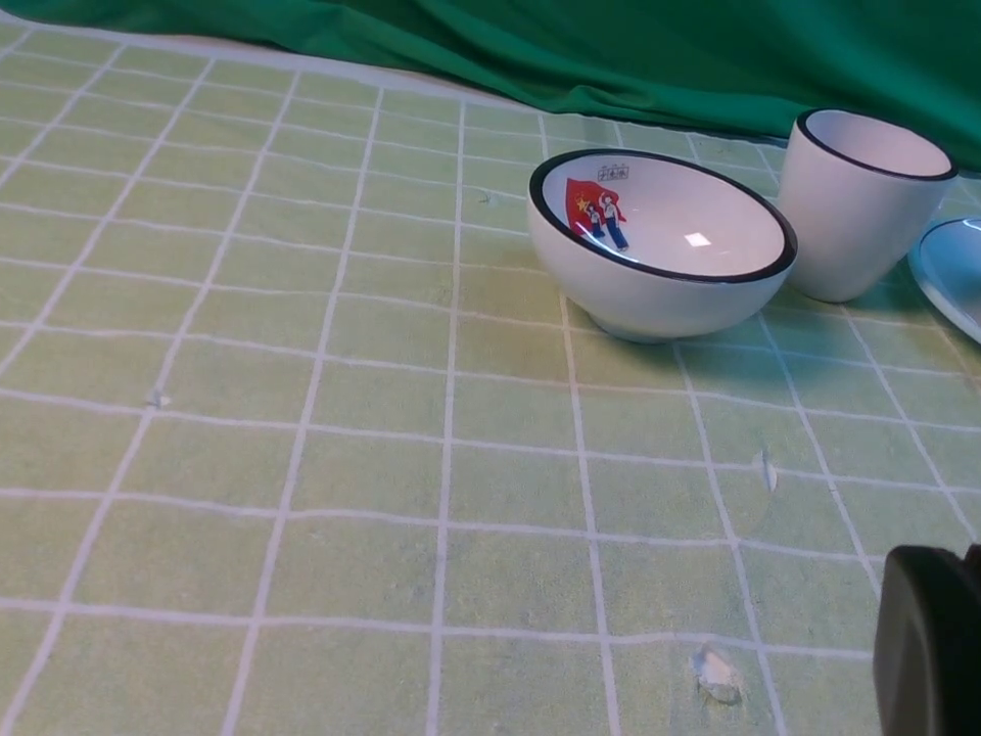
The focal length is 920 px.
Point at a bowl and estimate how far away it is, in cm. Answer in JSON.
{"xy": [663, 243], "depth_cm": 42.5}
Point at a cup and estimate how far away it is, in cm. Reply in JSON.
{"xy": [868, 177], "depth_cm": 39.7}
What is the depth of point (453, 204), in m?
0.45
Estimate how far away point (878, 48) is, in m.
0.61
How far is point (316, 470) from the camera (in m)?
0.29
